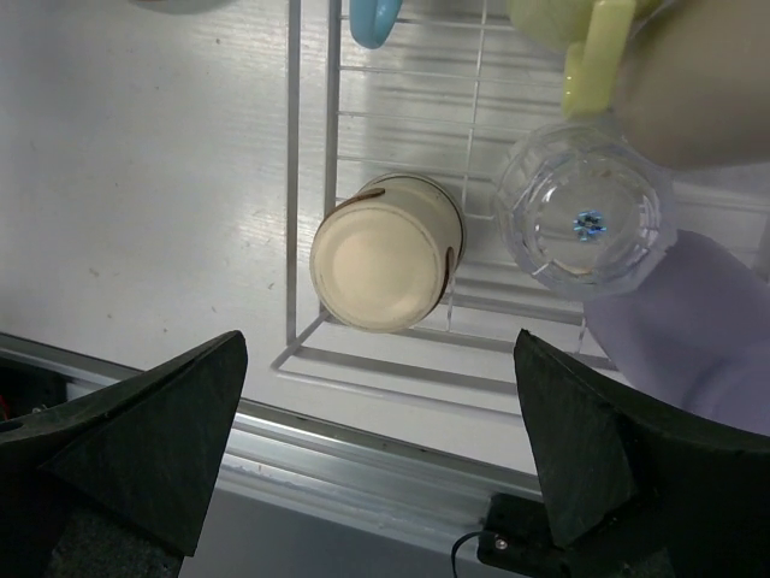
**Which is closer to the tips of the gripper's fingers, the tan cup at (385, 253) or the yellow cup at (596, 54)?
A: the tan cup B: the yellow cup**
A: the tan cup

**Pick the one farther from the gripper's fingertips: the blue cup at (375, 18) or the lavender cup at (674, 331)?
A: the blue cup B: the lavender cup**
A: the blue cup

